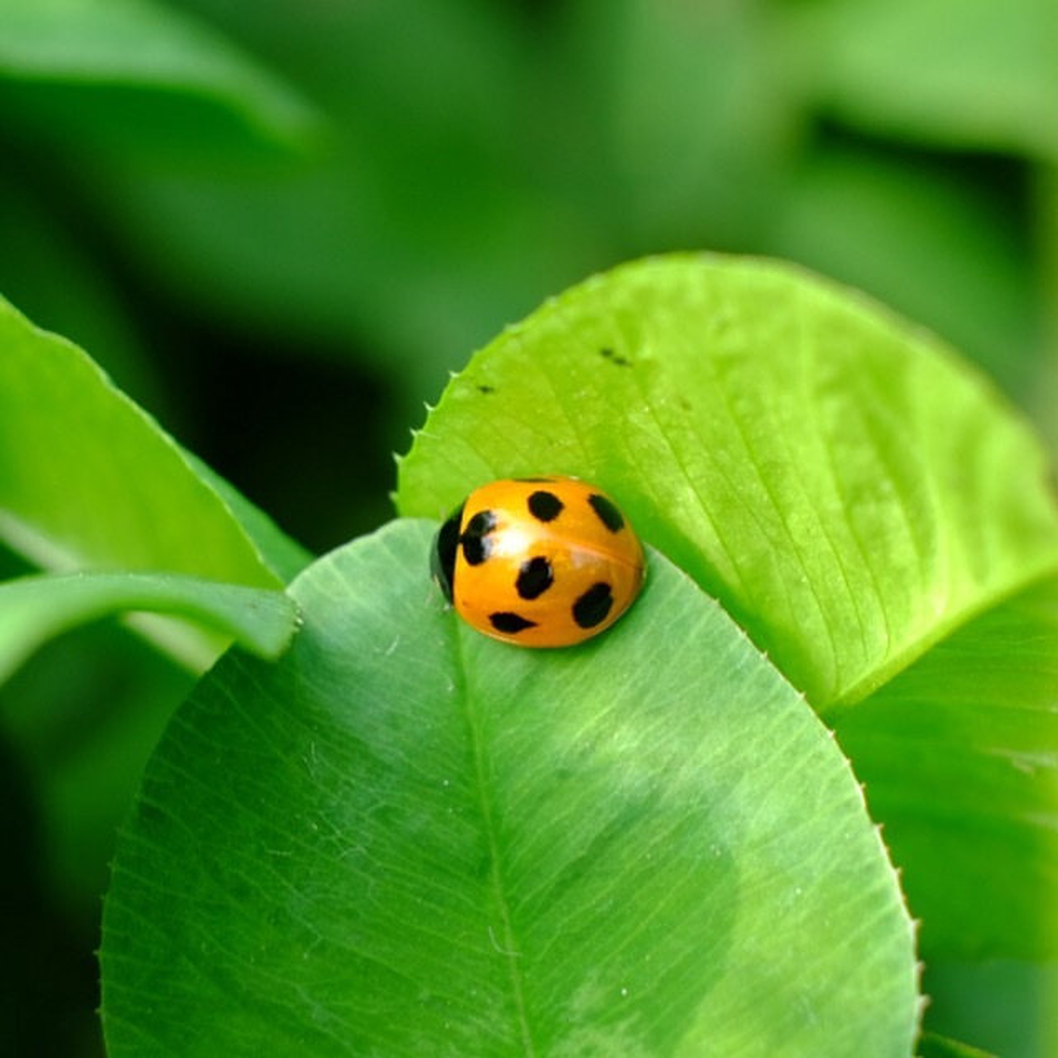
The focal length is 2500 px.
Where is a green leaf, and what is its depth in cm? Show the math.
Pixel: (498, 845)
Opposite edges: (128, 832), (888, 865)
Span in the image = √((888 − 128)² + (865 − 832)²) = 761 px
Physical span ≈ 2.4 cm
Distance from the camera = focal length × physical span ÷ span in the image = 2500 × 2.4 ÷ 761 = 7.9 cm
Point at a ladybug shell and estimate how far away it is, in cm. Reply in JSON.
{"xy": [539, 561], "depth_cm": 8.5}
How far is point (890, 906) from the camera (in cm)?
7.5
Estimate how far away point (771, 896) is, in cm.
7.6
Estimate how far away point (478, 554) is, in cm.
8.3
